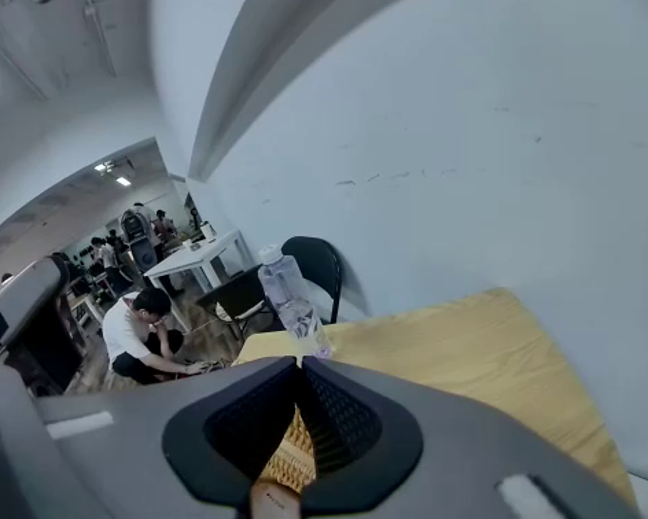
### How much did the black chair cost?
The photo can't show what the chair cost, so I can't tell.

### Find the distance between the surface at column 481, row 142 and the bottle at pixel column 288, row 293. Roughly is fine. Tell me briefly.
It comes to 412 millimetres.

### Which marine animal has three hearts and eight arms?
The octopus has three hearts and eight arms.

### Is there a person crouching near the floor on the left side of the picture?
Yes, a person in a white top and dark trousers is crouching there.

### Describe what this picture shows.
A gripper with dark jaws is held near a wooden table with a clear plastic bottle on it, in a white-walled room where someone crouches on the floor and others are busy in the background.

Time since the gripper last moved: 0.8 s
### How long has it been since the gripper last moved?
It has been 0.8 seconds since the gripper last moved.

